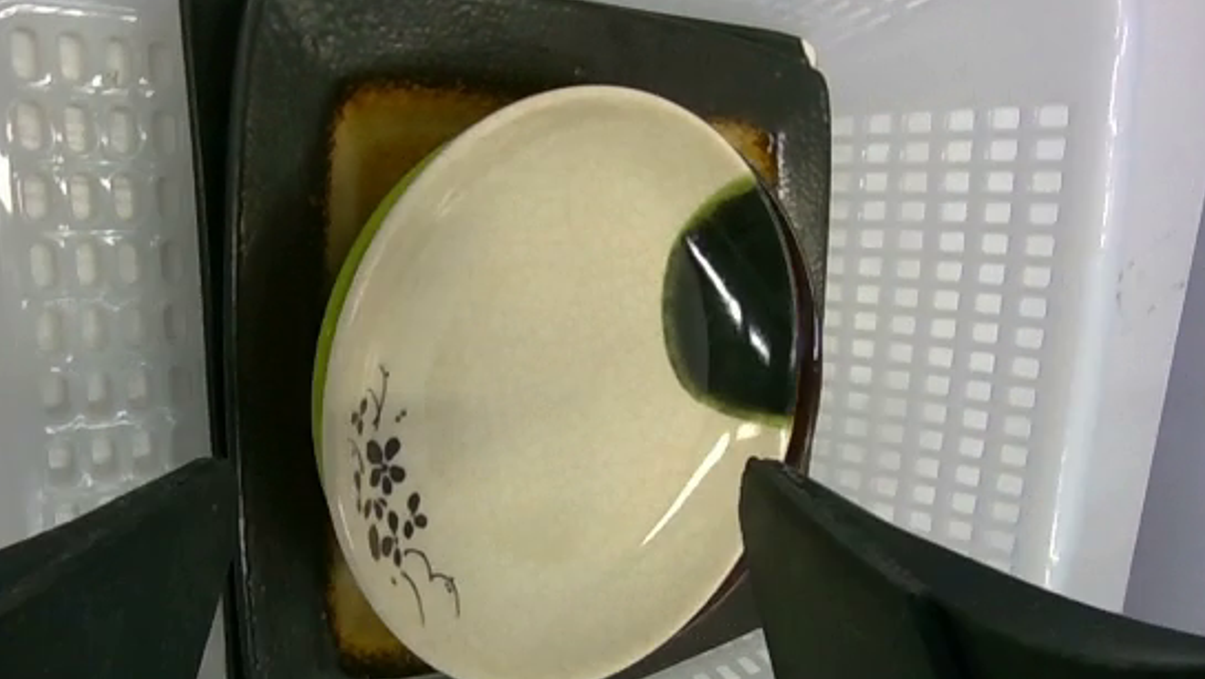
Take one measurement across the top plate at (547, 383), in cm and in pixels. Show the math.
Real size ~ 14.4 cm
Edge pixels: (408, 649), (703, 122)
Size in pixels = sqrt((703 - 408)**2 + (649 - 122)**2) = 604 px
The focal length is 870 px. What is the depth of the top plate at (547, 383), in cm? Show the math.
Distance from the camera = focal length * real size / size in pixels = 870 * 14.4 / 604 = 20.7 cm
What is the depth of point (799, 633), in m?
0.12
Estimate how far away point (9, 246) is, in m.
0.18
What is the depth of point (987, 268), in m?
0.29
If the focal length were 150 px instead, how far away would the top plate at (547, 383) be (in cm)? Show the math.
Distance from the camera = focal length * real size / size in pixels = 150 * 14.4 / 604 = 3.6 cm
